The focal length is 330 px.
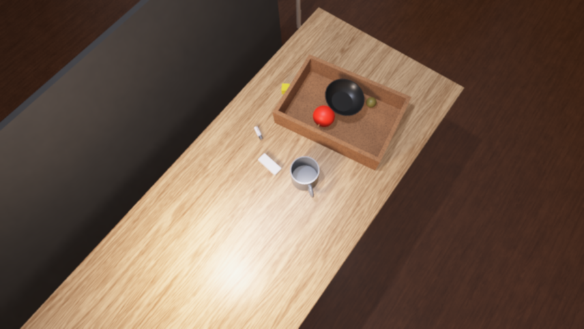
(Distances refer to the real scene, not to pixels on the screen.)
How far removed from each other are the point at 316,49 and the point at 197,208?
2.391 ft

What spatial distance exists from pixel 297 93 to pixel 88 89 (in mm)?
654

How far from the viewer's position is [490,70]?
2.06 m

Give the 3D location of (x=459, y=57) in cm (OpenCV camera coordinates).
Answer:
(105.6, -67.0, 210.4)

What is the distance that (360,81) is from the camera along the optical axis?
1.15m

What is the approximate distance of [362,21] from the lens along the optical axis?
2.23 metres

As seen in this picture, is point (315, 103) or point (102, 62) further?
point (315, 103)

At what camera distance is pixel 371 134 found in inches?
44.75

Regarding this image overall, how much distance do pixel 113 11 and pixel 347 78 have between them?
203.1cm

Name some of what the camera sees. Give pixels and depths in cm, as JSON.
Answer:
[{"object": "block", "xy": [270, 164], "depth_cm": 109.9}, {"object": "bowl", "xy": [344, 97], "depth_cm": 114.8}, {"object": "mug", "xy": [304, 173], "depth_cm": 109.7}]

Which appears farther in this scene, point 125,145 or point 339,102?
point 125,145

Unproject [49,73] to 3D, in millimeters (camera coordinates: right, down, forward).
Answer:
(-1591, -596, 2192)

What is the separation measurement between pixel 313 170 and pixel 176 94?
63.0cm

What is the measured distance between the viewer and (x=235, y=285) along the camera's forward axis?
38.94 inches

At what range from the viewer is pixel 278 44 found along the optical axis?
1.74 m

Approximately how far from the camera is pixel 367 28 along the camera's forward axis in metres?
2.21

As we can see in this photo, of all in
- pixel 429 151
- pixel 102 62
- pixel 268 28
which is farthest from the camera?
pixel 429 151

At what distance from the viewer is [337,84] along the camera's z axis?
3.739ft
